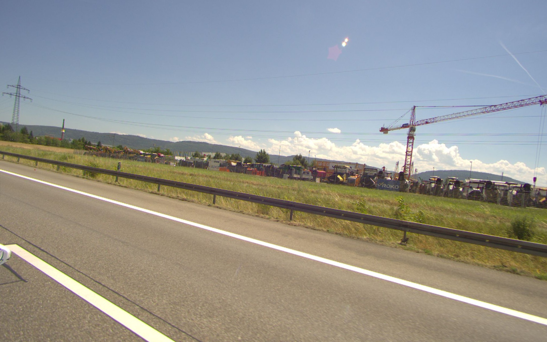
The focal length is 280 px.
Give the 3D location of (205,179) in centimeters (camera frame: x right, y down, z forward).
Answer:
(-468, 6, 1909)

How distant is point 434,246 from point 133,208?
1070 cm

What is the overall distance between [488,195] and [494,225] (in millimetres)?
37872

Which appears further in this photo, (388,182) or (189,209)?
(388,182)

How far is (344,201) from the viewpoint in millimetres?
14053

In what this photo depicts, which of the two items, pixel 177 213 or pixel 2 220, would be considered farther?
pixel 177 213

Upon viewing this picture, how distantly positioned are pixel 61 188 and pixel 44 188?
942 mm

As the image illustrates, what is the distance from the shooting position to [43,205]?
25.2 feet

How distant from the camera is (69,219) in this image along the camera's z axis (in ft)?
21.0

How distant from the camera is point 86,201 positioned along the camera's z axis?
9.17 m

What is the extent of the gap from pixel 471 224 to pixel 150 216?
1170 cm

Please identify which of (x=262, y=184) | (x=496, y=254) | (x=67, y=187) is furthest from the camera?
(x=262, y=184)

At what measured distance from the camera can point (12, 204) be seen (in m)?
7.28

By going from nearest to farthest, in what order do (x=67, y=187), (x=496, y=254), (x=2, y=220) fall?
(x=2, y=220) < (x=496, y=254) < (x=67, y=187)

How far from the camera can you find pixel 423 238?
10.0m

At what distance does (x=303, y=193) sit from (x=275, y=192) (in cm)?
158

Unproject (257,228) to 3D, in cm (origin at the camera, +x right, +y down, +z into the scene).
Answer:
(-51, 142, 838)

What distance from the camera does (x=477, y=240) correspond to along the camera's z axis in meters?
7.63

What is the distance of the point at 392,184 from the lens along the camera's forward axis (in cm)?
4460

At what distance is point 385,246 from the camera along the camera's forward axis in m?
8.17

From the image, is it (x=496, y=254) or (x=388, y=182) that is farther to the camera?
(x=388, y=182)

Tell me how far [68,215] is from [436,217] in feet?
41.9

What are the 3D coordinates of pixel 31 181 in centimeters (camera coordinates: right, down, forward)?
(-1094, 14, 1265)
